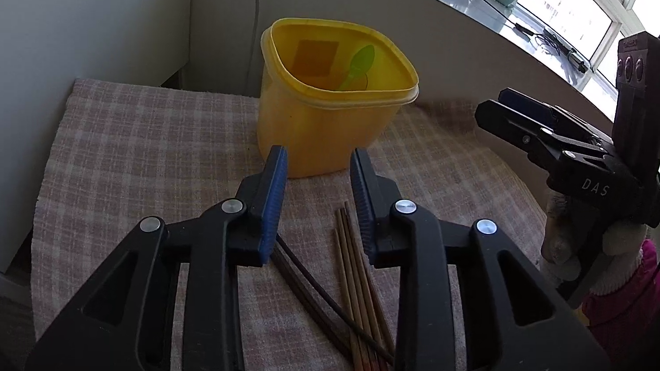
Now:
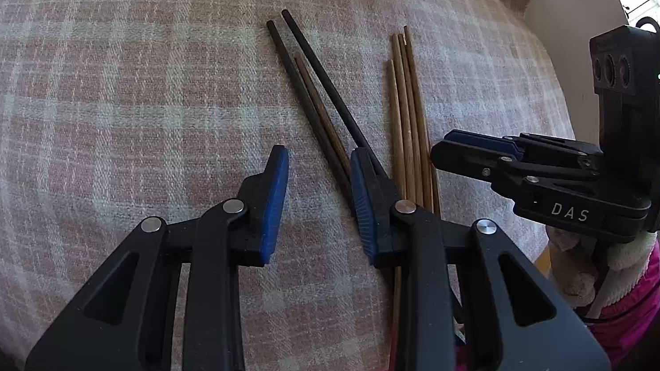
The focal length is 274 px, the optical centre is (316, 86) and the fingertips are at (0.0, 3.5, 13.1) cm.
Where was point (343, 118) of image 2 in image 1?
[302, 270]
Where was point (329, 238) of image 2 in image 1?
[303, 337]
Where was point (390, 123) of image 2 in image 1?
[337, 268]
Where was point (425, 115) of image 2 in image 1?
[360, 257]
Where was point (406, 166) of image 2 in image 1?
[350, 293]
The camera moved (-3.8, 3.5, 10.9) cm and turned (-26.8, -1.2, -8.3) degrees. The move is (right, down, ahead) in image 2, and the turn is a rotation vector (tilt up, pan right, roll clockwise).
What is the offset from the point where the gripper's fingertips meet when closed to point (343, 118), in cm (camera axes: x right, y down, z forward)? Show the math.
In image 1: (302, 270)
Lens distortion: too large to triangulate
Depth ~ 14.1 cm
Right of the camera = (x - centre x) * depth / focal length = (343 - 316) * 14.1 / 274 = 1.4 cm
Down from the camera = (y - centre y) * depth / focal length = (118 - 86) * 14.1 / 274 = 1.6 cm
Offset = (right, down, depth) - fingertips = (1.4, 1.6, 14.1) - (0.0, 3.5, 13.1) = (1.4, -1.9, 1.0) cm
Between the fingers? maybe
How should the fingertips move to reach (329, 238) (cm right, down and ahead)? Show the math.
In image 1: (303, 337)
Lens distortion: too large to triangulate
Depth ~ 12.3 cm
Right of the camera ~ 0.6 cm
Down from the camera ~ 7.7 cm
Offset = (right, down, depth) - fingertips = (0.6, 7.7, 12.3) - (0.0, 3.5, 13.1) = (0.6, 4.2, -0.8) cm
Between the fingers? no
